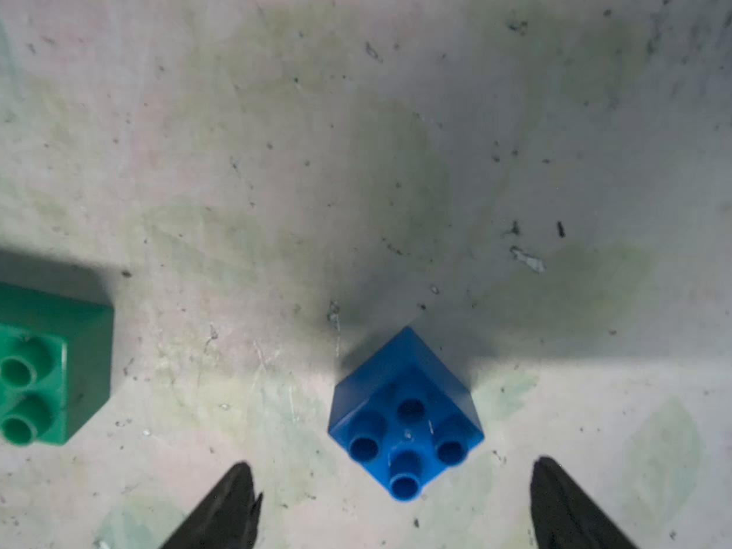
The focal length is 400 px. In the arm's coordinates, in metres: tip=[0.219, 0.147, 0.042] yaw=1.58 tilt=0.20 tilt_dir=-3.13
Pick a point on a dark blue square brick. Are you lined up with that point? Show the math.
Dark blue square brick: at (406, 423)
Going straight down, the gripper lands at: (386, 437)
Offset right in the image ≈ 0.005 m
Offset up in the image ≈ 0.005 m
Image right, in the arm's axes = (cos(yaw), sin(yaw)) = (cos(1.58), sin(1.58)) = (-0.009, 1.000)
Image up, in the arm's axes = (-sin(yaw), cos(yaw)) = (-1.000, -0.009)
Move = offset right × image right + offset up × image up = 0.005 × (-0.009, 1.000) + 0.005 × (-1.000, -0.009) = (-0.005, 0.005) m
Goal = tip + move = (0.219, 0.147) + (-0.005, 0.005) = (0.214, 0.152) m
Distance to move = √((-0.005)² + 0.005²) = 0.007 m
Lined up (within 0.02 m)? 0.007 < 0.02, so yes
